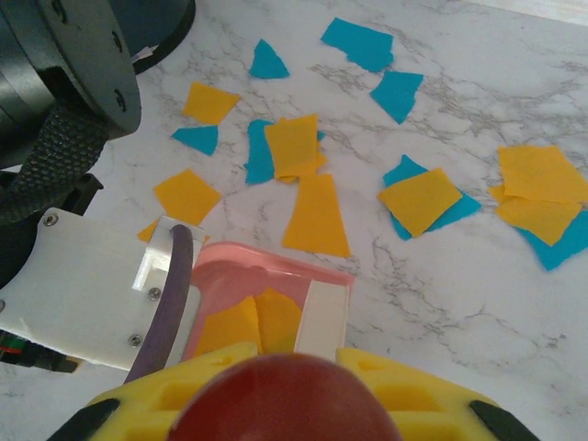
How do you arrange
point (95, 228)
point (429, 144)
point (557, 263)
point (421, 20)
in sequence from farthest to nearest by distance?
1. point (421, 20)
2. point (429, 144)
3. point (557, 263)
4. point (95, 228)

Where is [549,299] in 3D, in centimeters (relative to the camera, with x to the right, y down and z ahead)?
(18.9, 5.6, 26.4)

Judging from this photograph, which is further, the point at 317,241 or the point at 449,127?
the point at 449,127

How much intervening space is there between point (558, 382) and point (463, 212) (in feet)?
0.444

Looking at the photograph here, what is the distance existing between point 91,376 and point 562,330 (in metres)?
0.344

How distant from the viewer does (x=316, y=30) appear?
1.387 ft

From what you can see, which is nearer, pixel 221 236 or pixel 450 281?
pixel 450 281

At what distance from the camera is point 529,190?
11.93 inches

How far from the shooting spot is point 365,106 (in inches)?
14.32

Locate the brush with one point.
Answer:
(275, 390)

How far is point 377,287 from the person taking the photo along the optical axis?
28.0 centimetres

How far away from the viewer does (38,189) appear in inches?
3.45

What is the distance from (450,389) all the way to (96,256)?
14.0cm

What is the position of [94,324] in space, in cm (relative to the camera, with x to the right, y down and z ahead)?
(-7.8, 4.0, 14.1)

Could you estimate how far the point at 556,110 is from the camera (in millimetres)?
340

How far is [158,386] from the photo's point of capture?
7.0 centimetres

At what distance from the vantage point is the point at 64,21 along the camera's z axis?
0.082 meters

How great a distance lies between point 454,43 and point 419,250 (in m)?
0.253
